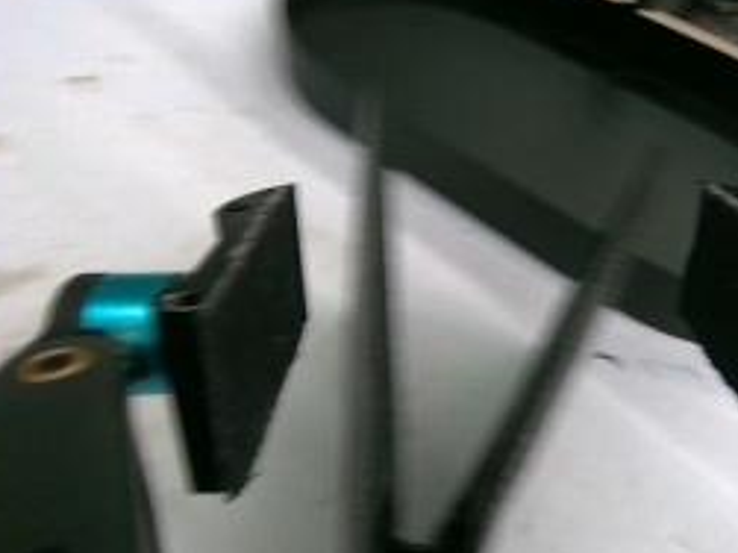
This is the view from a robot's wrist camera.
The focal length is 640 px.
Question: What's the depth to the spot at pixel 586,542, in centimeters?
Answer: approximately 17.7 centimeters

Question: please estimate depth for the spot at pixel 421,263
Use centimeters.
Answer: approximately 24.0 centimeters

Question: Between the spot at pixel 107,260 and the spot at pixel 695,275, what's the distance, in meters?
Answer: approximately 0.197 meters

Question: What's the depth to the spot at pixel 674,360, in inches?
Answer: approximately 8.5 inches

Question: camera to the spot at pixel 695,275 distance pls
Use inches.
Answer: approximately 4.3 inches

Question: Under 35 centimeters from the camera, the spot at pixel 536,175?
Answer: yes

